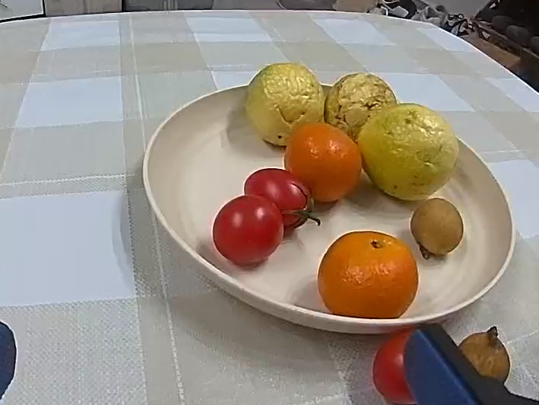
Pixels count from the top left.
Operator: Can you tell whether the tomato @ (248, 230) is broader than 8 centimeters? Answer yes or no.
Robot: no
Operator: If you measured straight from the tomato @ (248, 230) to the plate @ (201, 154) with a ruler, what would you get? Tell me briefly.
Robot: The 3D distance between the tomato @ (248, 230) and the plate @ (201, 154) comes to 9.7 centimeters.
